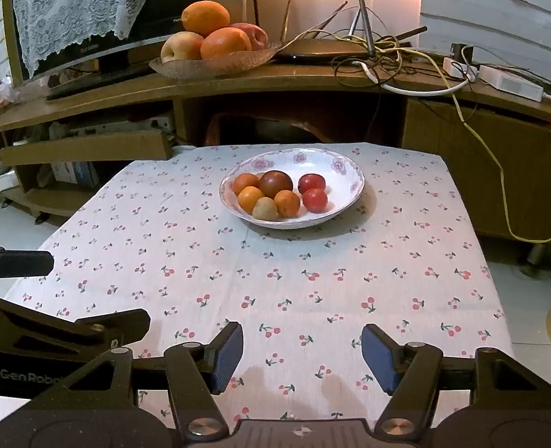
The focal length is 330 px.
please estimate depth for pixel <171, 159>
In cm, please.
about 59 centimetres
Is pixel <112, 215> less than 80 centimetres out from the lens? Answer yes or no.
yes
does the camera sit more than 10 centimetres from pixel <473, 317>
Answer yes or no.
yes
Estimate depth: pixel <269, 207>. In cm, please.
about 37 centimetres
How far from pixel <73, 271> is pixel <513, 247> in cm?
about 96 centimetres
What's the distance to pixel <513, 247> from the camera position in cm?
about 71 centimetres
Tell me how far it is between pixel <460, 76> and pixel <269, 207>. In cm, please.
about 50 centimetres
